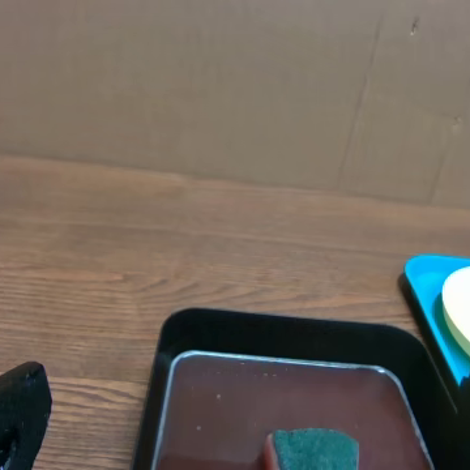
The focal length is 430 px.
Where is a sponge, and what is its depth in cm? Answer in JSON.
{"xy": [302, 449], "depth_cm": 23.2}
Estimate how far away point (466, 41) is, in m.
0.54
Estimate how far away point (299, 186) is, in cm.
63.6
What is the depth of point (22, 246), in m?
0.41
